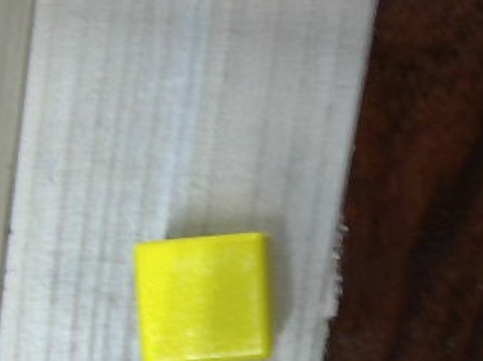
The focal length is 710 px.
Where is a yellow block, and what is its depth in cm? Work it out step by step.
Pixel: (201, 285)
Endpoints: (139, 305), (268, 295)
Apparent span = √((268 − 139)² + (305 − 295)²) = 129 px
Real span ≈ 4.8 cm
Depth = focal length × real span / apparent span = 710 × 4.8 / 129 = 26.4 cm
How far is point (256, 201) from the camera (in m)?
0.310
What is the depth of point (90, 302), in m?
0.315
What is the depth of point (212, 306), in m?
0.264
